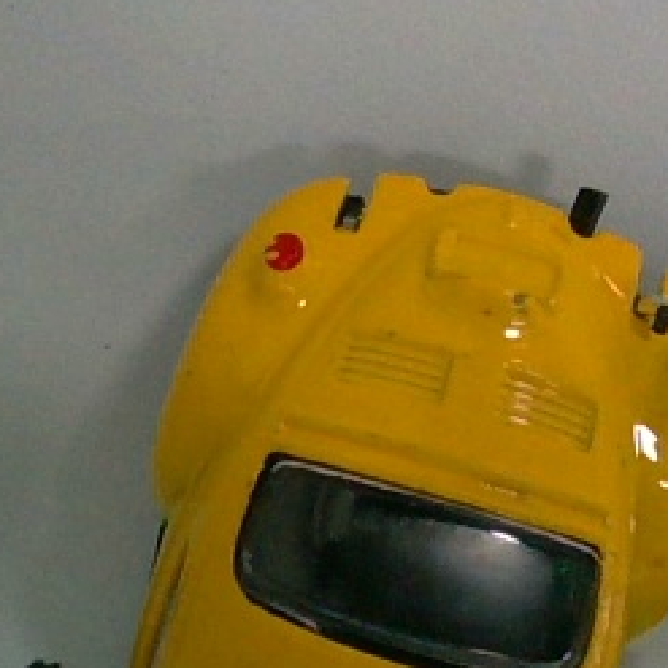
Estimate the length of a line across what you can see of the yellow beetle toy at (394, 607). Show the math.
Real size ~ 3.7 cm
Edges: (158, 561), (619, 651)
Apparent size = sqrt((619 - 158)**2 + (651 - 561)**2) = 470 px
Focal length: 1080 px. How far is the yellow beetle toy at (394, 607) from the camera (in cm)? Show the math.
Depth = focal length * real size / apparent size = 1080 * 3.7 / 470 = 8.5 cm
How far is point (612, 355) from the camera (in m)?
0.084
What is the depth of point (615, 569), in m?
0.081
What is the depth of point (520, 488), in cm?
7.9
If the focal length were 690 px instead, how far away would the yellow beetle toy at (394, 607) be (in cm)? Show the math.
Depth = focal length * real size / apparent size = 690 * 3.7 / 470 = 5.4 cm
